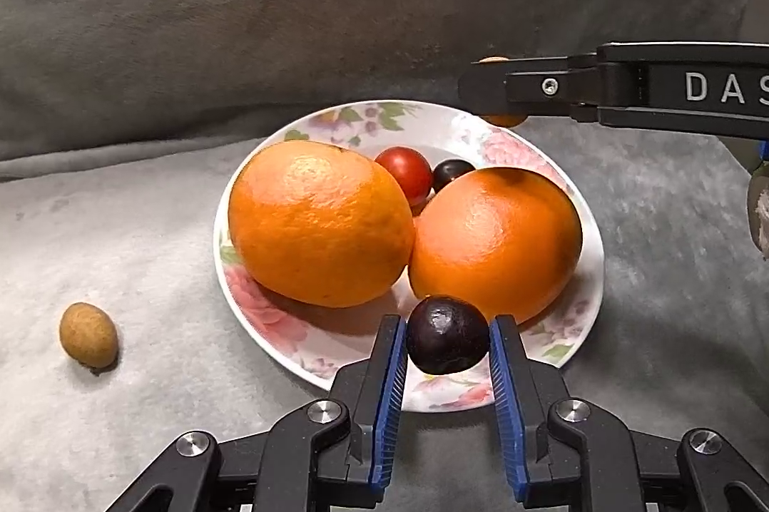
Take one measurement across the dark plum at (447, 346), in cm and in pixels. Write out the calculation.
Real size ≈ 2.2 cm
Edges: (447, 297), (447, 374)
Apparent size = 374 - 297 = 77 px
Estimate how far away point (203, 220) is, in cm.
20.4
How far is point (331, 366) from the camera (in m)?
0.14
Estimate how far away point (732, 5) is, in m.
0.32
